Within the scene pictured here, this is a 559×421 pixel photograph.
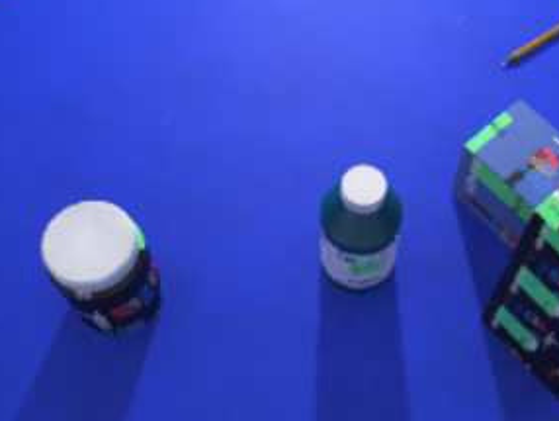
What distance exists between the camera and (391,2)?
2.606 ft

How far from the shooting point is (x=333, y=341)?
2.118ft

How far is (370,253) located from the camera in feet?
1.945

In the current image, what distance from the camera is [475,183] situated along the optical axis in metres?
0.654

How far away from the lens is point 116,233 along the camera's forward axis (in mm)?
583

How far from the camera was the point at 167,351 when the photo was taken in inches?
25.56

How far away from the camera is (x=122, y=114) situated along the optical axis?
0.749 meters

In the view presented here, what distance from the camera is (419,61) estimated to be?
76.2cm

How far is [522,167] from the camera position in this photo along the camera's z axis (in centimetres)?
62.1

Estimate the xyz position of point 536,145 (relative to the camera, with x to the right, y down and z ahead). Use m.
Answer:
(0.197, -0.050, 0.629)
